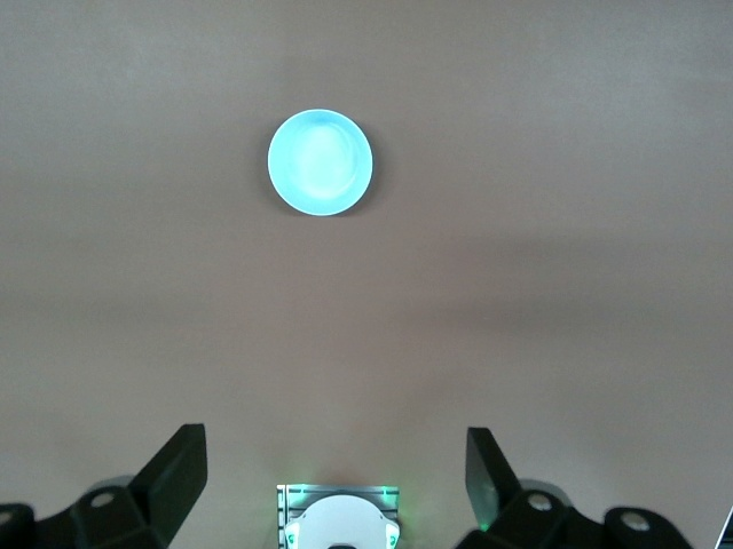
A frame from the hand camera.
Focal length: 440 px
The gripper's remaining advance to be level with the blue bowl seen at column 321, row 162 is 0.411 meters.
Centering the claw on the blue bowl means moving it 0.045 meters to the left and 0.155 meters up.
